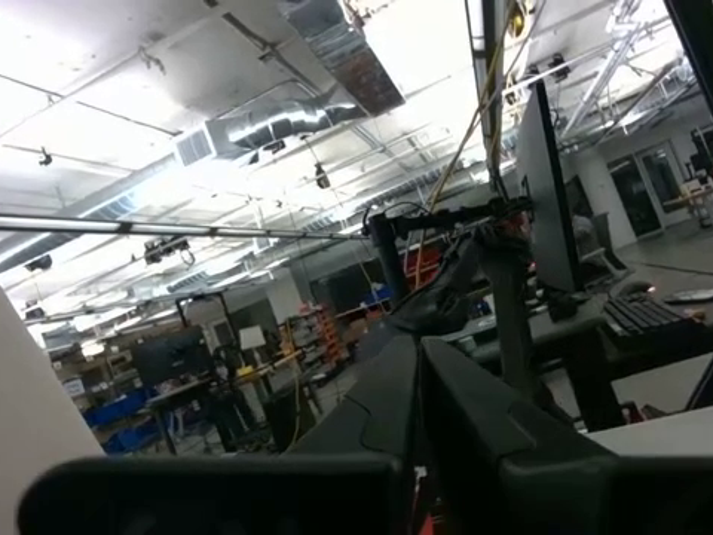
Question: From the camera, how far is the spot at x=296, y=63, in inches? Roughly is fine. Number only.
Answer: 138

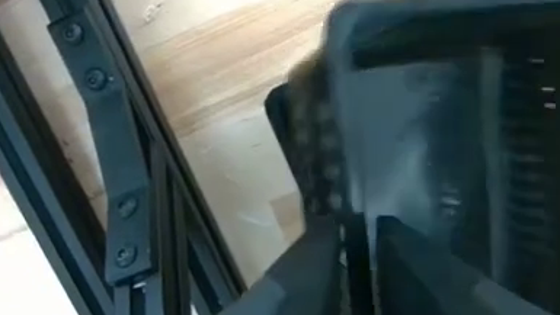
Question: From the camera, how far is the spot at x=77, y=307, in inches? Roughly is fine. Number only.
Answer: 9

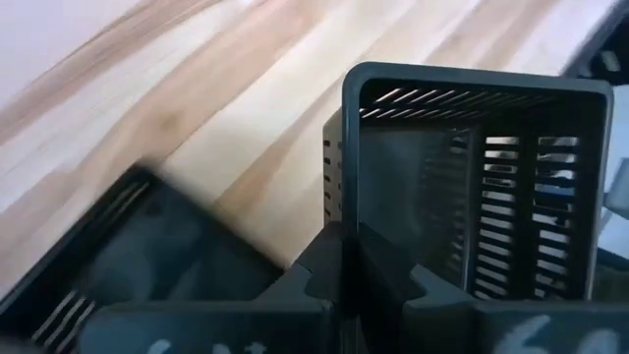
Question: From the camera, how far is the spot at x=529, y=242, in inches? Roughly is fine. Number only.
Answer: 6

